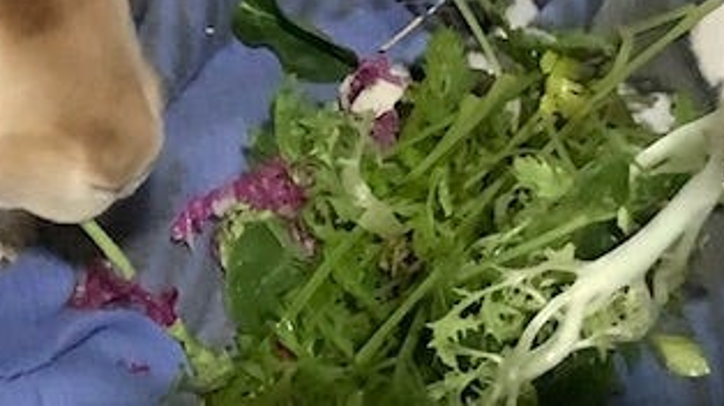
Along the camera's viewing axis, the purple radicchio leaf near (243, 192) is 103.1 cm out.
